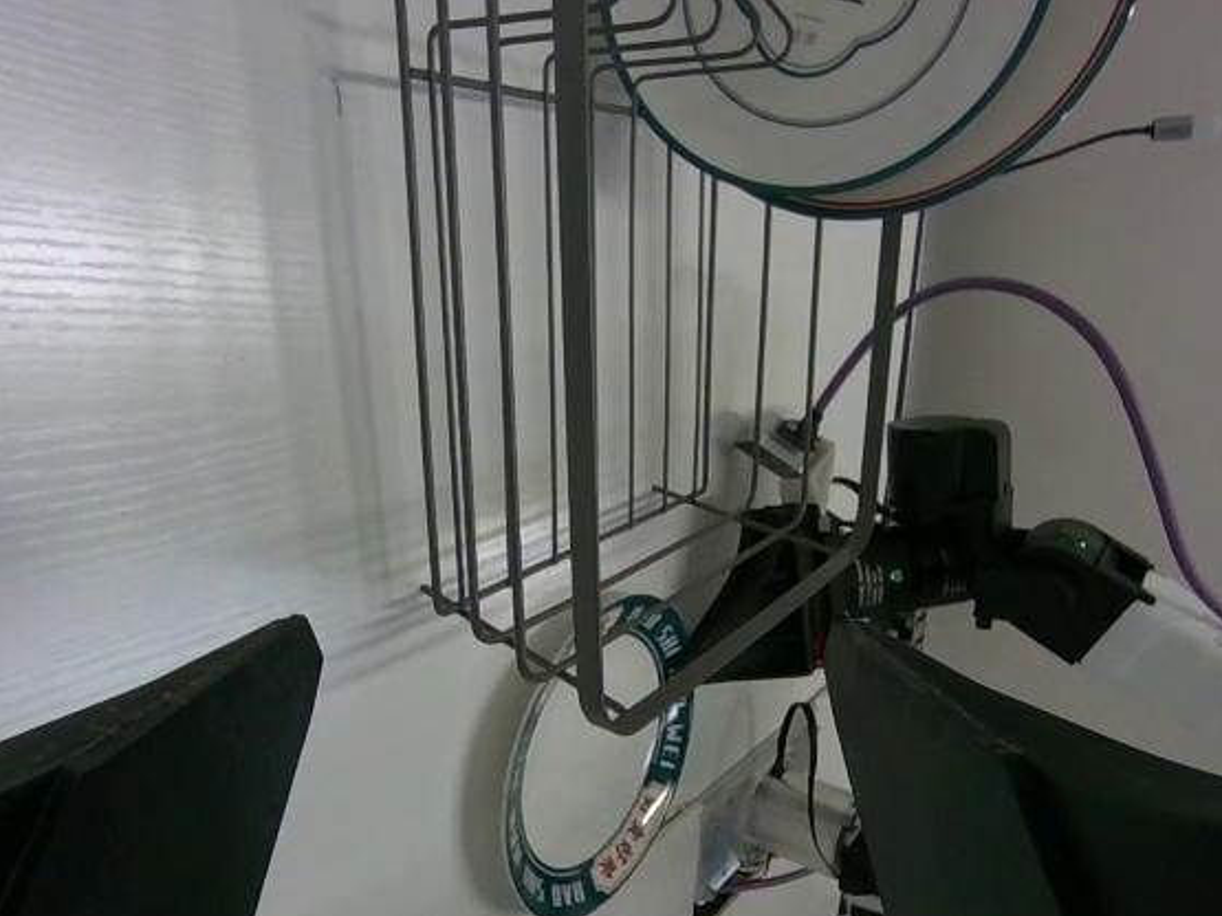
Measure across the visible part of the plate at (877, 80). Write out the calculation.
Real size ≈ 15.2 cm
Opposite edges: (633, 95), (991, 95)
Size in pixels = 991 - 633 = 358 px
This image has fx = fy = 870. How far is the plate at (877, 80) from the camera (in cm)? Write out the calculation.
Depth = focal length · real size / size in pixels = 870 · 15.2 / 358 = 36.9 cm
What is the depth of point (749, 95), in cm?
37.8
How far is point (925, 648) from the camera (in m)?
1.064
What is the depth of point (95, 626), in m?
0.248
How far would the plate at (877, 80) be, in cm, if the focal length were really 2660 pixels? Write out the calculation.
Depth = focal length · real size / size in pixels = 2660 · 15.2 / 358 = 112.9 cm
